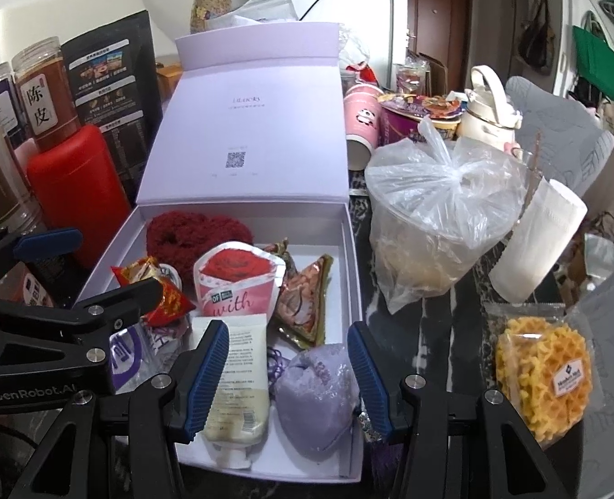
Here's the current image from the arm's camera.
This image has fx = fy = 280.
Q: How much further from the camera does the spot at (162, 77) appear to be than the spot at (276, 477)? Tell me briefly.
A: 0.304 metres farther.
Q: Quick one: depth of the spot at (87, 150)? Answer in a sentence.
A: The depth is 0.200 metres.
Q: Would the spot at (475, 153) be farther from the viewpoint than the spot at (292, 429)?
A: yes
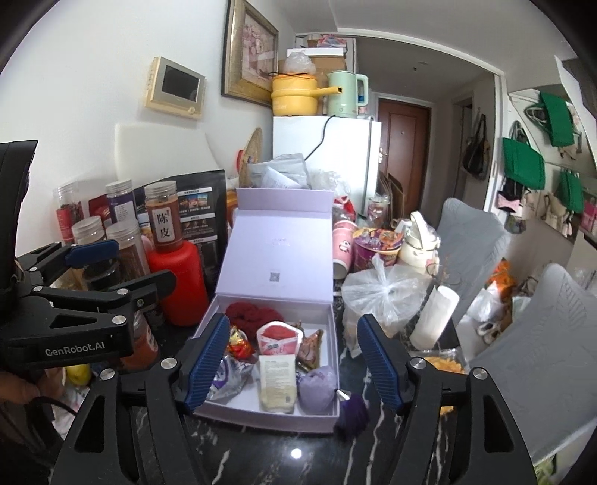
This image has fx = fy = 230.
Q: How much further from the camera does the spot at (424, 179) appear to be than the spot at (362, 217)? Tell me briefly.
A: 2.295 metres farther.
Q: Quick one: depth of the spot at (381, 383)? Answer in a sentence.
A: The depth is 0.087 metres.
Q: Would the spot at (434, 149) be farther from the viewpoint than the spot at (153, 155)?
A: yes
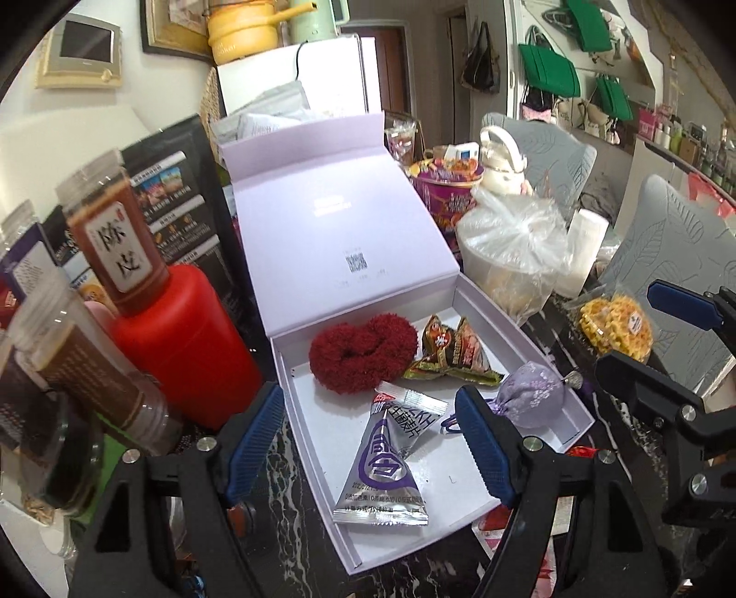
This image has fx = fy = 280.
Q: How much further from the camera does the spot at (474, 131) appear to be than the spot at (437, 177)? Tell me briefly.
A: 1.546 metres farther.
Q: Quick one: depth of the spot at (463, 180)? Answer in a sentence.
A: The depth is 0.405 metres.
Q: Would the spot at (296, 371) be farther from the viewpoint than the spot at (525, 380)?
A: yes
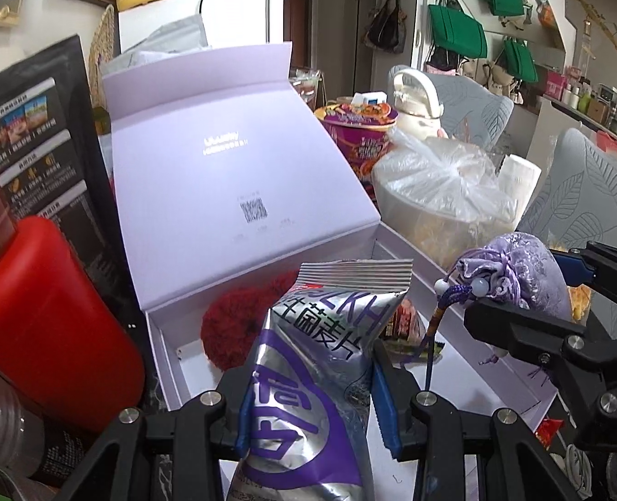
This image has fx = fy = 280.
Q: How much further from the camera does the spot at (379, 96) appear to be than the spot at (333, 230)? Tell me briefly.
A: 0.319 metres farther.
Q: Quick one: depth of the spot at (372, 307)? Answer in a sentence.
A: The depth is 0.093 metres.
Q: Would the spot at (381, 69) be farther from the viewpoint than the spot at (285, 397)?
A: yes
